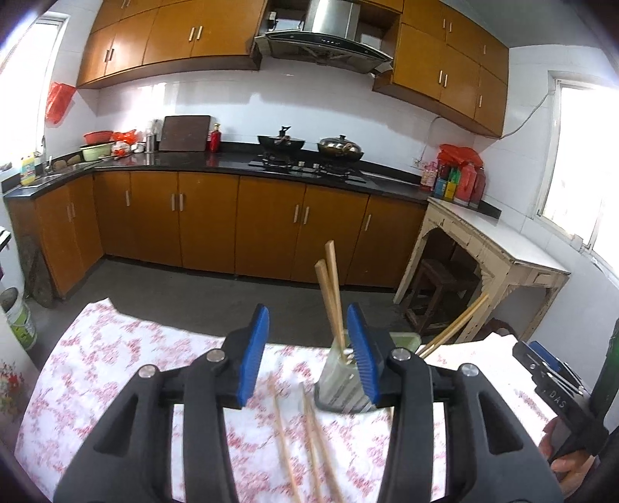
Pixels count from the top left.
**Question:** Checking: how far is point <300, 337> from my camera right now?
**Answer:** 4.0 feet

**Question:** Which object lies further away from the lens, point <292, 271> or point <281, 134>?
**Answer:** Point <292, 271>

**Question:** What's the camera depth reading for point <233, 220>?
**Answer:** 4.4 feet

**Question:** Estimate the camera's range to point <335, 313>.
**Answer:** 0.8 feet

